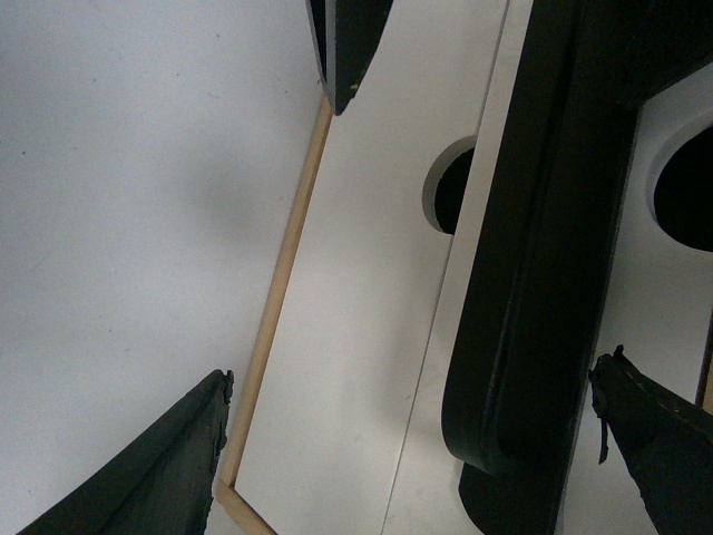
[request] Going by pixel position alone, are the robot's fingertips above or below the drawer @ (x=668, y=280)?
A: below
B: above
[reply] A
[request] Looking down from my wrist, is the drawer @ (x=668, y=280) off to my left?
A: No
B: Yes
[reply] A
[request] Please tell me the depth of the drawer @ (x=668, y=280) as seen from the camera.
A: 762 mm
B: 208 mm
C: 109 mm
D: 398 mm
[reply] C
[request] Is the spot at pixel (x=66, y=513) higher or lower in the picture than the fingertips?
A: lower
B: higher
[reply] A
